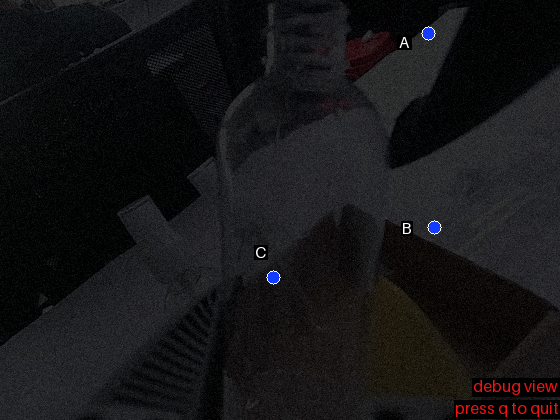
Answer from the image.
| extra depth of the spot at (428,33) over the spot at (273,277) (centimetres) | 61.9 |
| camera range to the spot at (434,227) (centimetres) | 32.1 |
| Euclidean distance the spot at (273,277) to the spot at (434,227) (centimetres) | 25.4 |
